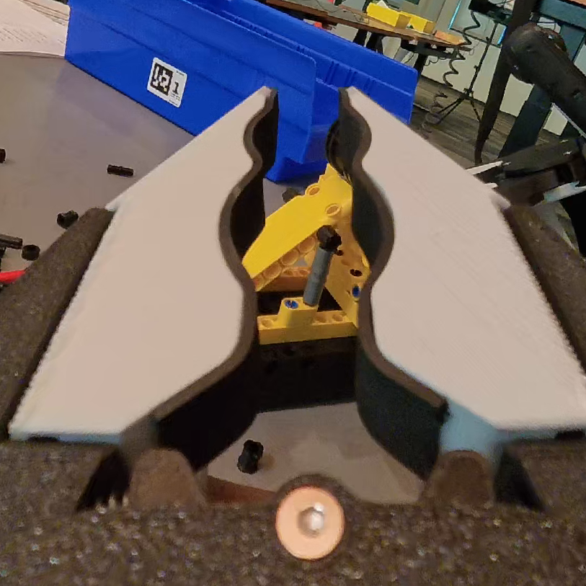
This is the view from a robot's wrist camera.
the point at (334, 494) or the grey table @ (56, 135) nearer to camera the point at (334, 494)
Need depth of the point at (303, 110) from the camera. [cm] approx. 40.0 cm
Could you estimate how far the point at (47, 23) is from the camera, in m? approx. 0.613 m
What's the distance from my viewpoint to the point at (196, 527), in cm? approx. 5.9 cm
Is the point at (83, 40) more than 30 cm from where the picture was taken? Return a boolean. true
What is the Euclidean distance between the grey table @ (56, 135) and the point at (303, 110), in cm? approx. 17.1 cm
